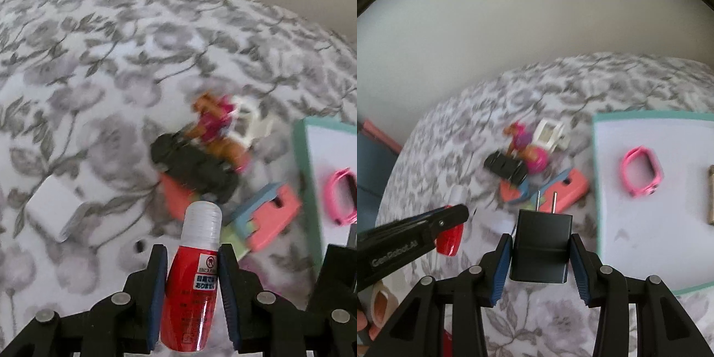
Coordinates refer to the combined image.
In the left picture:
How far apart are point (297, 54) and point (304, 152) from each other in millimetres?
199

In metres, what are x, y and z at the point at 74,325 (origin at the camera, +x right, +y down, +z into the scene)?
(-0.037, 0.050, 0.071)

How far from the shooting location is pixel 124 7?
0.336m

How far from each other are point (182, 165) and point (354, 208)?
0.206 m

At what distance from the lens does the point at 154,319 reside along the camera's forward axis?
7.7cm

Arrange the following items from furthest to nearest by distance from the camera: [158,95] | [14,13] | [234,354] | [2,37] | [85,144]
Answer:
[14,13]
[2,37]
[158,95]
[85,144]
[234,354]

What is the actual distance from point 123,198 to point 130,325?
6.36 inches

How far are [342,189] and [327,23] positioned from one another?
15.92 inches

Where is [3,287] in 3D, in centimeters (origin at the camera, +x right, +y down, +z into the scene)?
(-17.1, 10.3, 18.1)

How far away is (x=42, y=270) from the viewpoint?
0.635 feet

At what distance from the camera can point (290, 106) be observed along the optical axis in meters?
0.286

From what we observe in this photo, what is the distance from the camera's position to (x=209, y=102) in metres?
0.207

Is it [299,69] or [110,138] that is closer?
[110,138]

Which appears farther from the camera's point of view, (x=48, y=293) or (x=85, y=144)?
(x=85, y=144)

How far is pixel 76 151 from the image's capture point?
0.781 feet

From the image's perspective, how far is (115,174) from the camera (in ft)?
0.766

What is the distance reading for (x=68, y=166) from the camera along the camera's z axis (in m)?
0.232

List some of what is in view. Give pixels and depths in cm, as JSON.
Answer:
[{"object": "red bottle", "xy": [191, 282], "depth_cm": 10.6}, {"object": "floral cloth", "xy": [8, 92], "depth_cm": 25.6}, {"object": "white box", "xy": [57, 212], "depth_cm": 19.1}]
